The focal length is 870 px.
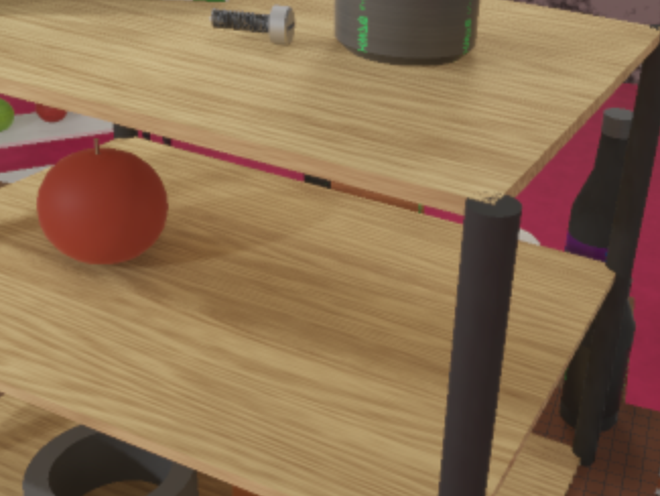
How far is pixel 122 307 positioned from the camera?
0.548 m

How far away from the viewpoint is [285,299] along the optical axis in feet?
1.825

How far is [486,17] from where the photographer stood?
51.6cm

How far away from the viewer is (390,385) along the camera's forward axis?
480 millimetres

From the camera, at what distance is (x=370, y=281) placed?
1.889 ft

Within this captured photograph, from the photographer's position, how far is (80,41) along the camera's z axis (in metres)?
0.438

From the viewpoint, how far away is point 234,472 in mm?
424
